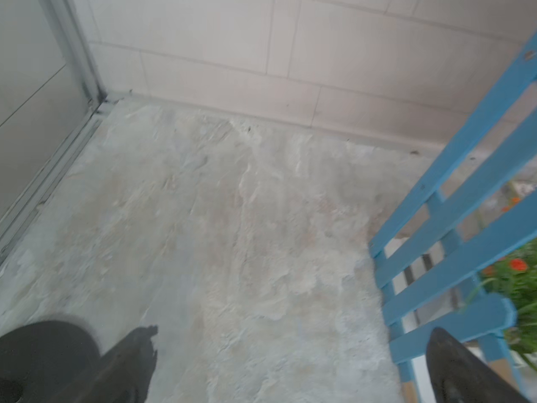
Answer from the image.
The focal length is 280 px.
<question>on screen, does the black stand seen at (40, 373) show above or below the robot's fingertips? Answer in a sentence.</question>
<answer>In the shot, the black stand seen at (40, 373) is below the robot's fingertips.</answer>
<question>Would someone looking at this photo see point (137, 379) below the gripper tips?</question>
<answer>Yes.</answer>
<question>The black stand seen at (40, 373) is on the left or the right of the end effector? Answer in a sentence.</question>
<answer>To reach the black stand seen at (40, 373), the hand has to go left.</answer>
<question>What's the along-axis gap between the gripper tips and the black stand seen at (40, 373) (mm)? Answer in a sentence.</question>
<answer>Measured along the approach axis, the fingertips are short of the black stand seen at (40, 373) by 83 mm.</answer>
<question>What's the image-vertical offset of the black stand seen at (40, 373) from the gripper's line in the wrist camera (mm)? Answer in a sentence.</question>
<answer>From the hand camera's perspective, the black stand seen at (40, 373) is offset from the gripper centerline by 172 mm down.</answer>
